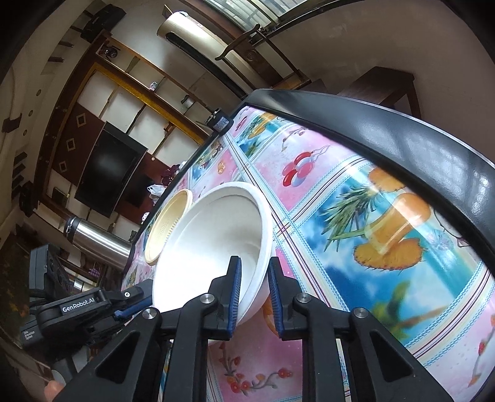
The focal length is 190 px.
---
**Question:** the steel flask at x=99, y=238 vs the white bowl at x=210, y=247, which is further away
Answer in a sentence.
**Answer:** Ranking the steel flask at x=99, y=238 and the white bowl at x=210, y=247 by depth, the farther comes out as the steel flask.

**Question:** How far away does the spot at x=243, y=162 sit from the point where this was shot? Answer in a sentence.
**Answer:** The spot at x=243, y=162 has a depth from the camera of 29.6 cm.

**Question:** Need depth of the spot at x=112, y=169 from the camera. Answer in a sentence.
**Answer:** The photo places the spot at x=112, y=169 at a depth of 187.0 cm.

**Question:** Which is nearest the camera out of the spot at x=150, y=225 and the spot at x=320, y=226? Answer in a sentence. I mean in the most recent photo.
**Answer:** Between the spot at x=150, y=225 and the spot at x=320, y=226, the lens is nearest to the spot at x=320, y=226.

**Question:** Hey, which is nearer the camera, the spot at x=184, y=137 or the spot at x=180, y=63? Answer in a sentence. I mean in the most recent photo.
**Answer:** Of the spot at x=184, y=137 and the spot at x=180, y=63, the lower depth value goes to the spot at x=180, y=63.

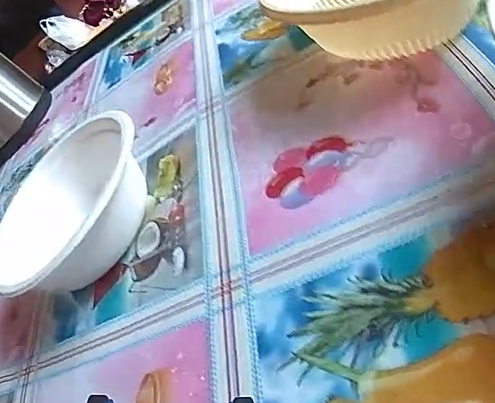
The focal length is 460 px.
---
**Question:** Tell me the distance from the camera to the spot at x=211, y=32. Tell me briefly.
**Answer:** The camera depth at the spot at x=211, y=32 is 38.6 cm.

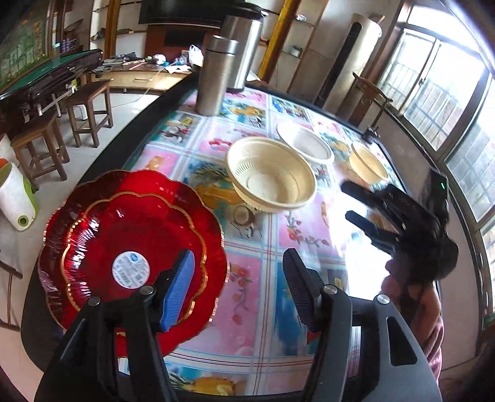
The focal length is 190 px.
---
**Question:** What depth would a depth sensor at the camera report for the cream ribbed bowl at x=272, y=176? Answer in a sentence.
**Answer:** The estimated depth of the cream ribbed bowl at x=272, y=176 from the camera is 32.6 cm.

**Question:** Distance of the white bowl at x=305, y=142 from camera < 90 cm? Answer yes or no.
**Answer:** yes

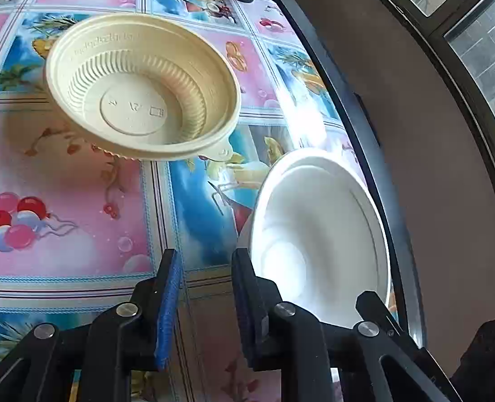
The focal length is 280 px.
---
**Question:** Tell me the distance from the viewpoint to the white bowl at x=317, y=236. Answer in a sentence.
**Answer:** The distance from the camera to the white bowl at x=317, y=236 comes out to 21.8 cm.

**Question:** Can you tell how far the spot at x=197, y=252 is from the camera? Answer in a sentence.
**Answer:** In camera coordinates, the spot at x=197, y=252 has a depth of 18.6 cm.

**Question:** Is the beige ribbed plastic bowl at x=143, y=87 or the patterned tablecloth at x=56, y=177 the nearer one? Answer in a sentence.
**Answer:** In the depth comparison of the beige ribbed plastic bowl at x=143, y=87 and the patterned tablecloth at x=56, y=177, the closer one is the patterned tablecloth.

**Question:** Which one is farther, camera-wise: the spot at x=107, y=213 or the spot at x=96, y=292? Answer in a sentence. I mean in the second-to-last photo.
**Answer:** Between the spot at x=107, y=213 and the spot at x=96, y=292, the object deeper in the scene is the spot at x=107, y=213.

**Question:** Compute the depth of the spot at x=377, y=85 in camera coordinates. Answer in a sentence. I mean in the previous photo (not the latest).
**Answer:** The camera is separated from the spot at x=377, y=85 by 144.1 cm.

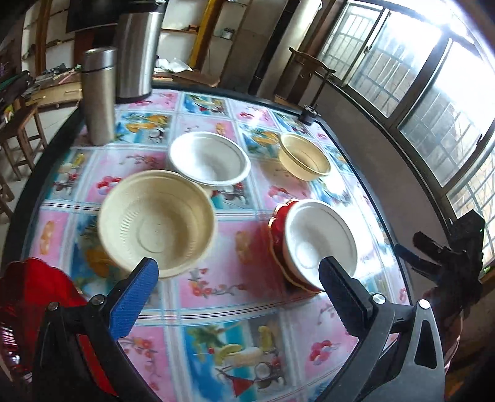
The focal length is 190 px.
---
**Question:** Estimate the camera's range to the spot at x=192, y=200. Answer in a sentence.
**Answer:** The distance from the camera to the spot at x=192, y=200 comes out to 25.2 cm.

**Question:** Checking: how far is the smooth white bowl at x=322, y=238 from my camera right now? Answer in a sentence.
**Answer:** The distance from the camera to the smooth white bowl at x=322, y=238 is 30.3 cm.

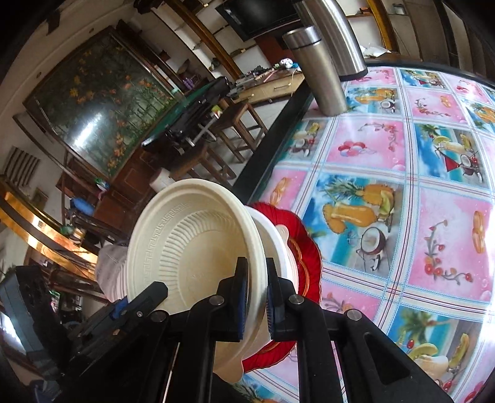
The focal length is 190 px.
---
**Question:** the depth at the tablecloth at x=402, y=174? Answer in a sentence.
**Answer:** From the viewpoint of this photo, the tablecloth at x=402, y=174 is 19.0 cm away.

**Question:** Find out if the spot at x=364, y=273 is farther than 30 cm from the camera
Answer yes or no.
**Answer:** no

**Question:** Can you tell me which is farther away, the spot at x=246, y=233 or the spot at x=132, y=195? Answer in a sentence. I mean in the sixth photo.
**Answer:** Out of the spot at x=246, y=233 and the spot at x=132, y=195, the one further from the camera is the spot at x=132, y=195.

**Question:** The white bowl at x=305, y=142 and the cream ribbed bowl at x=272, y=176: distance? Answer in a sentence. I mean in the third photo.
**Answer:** The estimated distance from the cream ribbed bowl at x=272, y=176 to the white bowl at x=305, y=142 is 14.3 cm.

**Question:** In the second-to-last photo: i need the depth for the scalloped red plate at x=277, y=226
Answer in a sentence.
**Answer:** The camera is separated from the scalloped red plate at x=277, y=226 by 26.3 cm.

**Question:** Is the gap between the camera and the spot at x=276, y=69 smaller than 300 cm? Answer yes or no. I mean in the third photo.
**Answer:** yes

